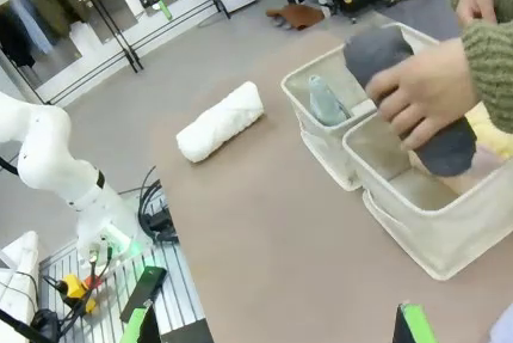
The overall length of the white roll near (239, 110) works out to 213 mm.
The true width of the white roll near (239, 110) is 84 mm.
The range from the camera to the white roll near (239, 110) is 948 mm.
